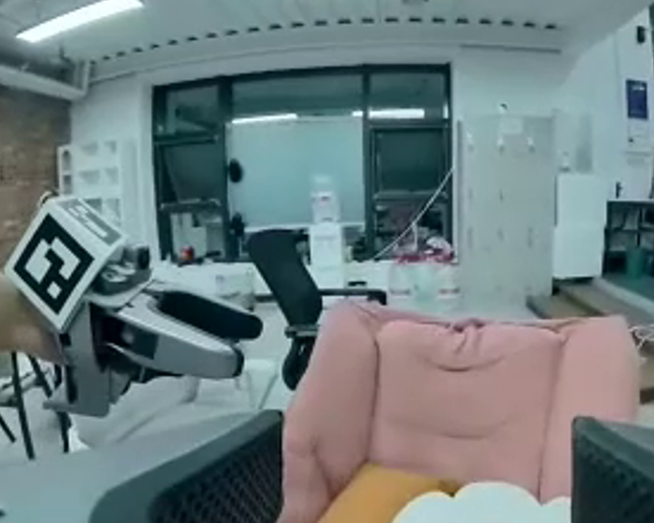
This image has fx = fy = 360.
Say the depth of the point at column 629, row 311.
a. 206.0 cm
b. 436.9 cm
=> a
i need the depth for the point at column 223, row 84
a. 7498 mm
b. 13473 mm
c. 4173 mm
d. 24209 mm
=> c
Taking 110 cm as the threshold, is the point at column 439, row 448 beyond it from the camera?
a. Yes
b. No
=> b
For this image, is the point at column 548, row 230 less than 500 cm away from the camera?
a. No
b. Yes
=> b
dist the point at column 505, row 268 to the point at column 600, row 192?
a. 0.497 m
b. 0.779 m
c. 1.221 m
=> c
